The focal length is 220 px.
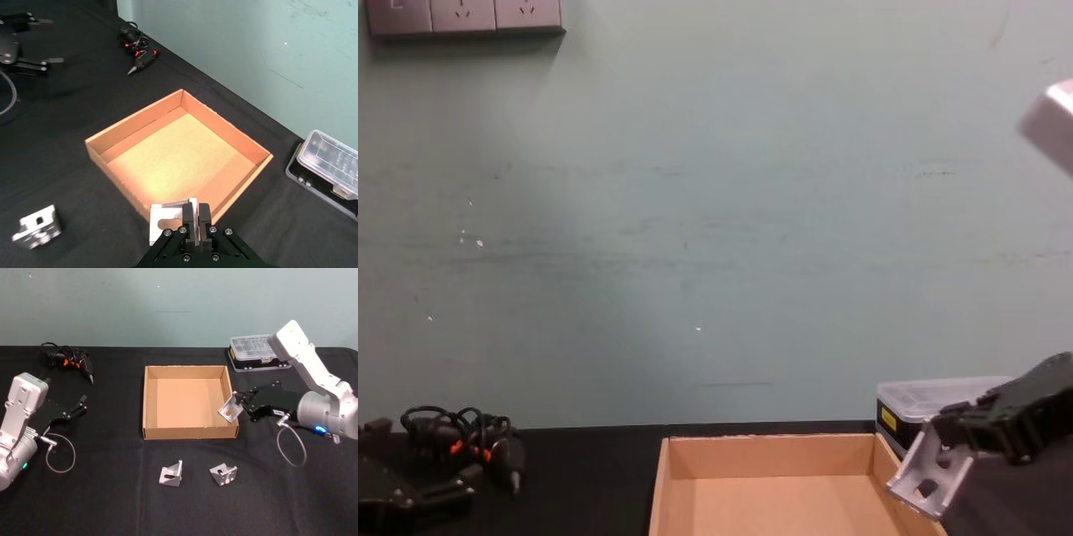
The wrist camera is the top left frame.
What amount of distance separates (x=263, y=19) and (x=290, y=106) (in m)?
0.284

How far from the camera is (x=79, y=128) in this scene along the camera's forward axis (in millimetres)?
371

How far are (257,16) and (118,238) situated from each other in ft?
2.260

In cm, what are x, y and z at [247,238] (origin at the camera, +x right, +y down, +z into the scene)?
(9.3, 14.1, 29.4)

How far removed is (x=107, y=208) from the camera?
29.2 centimetres

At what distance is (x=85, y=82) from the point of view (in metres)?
0.449

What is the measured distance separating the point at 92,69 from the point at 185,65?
21.9 centimetres

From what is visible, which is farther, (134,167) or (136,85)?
(136,85)

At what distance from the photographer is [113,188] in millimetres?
311

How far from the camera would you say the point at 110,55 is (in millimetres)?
522

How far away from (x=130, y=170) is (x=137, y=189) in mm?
34

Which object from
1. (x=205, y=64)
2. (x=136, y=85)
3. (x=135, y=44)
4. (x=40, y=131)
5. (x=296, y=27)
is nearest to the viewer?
(x=40, y=131)

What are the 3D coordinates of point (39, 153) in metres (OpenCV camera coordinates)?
(-0.209, 0.029, 0.328)

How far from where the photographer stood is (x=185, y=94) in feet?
1.365

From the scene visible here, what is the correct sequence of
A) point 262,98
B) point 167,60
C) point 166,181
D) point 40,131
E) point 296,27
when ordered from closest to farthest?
point 166,181 < point 40,131 < point 167,60 < point 296,27 < point 262,98

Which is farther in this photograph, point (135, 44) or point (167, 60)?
point (167, 60)

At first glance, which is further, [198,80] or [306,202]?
[198,80]

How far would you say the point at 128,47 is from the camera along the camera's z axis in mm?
515

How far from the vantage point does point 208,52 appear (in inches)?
33.28

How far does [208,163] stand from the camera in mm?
364

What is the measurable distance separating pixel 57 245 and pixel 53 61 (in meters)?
0.251

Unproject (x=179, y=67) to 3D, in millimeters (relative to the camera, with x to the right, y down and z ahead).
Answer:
(2, -162, 535)

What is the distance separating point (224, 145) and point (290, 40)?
0.431 m
